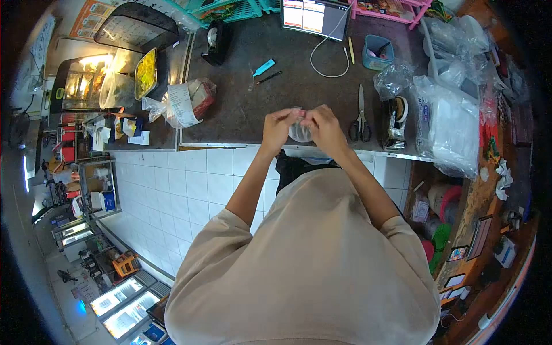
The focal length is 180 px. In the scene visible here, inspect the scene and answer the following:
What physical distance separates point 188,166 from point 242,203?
1512 mm

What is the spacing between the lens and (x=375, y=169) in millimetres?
1225

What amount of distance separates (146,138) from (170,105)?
387 mm

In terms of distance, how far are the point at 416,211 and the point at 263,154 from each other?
1.31 metres

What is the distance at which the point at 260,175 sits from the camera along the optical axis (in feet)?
1.27

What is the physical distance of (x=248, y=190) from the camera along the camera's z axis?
1.238 feet

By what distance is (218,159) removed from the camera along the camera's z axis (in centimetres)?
155.1

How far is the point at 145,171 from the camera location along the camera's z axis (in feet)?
6.03

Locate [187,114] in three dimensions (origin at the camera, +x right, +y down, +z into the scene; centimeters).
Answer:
(-31.3, -20.4, 57.2)

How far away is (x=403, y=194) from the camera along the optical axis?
46.67 inches

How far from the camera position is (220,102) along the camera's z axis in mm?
637

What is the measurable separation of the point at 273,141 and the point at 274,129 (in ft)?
0.08

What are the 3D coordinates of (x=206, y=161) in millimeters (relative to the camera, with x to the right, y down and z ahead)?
(-620, -83, 1576)

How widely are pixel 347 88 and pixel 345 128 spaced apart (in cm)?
14.3

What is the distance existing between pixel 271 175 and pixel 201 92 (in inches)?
34.45

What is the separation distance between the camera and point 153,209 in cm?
190.5

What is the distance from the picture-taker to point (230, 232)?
0.35 m

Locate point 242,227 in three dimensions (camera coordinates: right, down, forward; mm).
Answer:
(-67, 125, 370)
